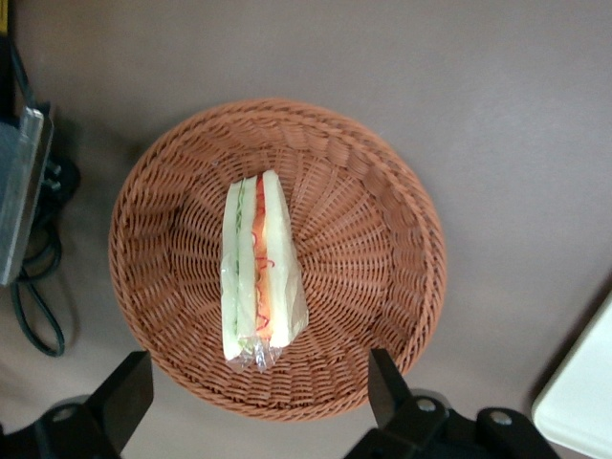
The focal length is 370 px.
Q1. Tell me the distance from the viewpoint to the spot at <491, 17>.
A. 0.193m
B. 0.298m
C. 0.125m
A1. B.

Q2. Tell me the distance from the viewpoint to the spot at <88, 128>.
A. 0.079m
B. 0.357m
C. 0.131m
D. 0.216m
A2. B.

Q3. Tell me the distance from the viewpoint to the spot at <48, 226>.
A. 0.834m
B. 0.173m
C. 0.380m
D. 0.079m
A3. C.

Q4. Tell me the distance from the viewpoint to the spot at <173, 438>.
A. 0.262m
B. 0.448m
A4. B.

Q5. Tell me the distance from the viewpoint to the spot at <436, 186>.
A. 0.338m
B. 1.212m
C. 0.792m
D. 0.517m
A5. A.

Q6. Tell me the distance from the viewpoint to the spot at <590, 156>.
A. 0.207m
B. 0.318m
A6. B.

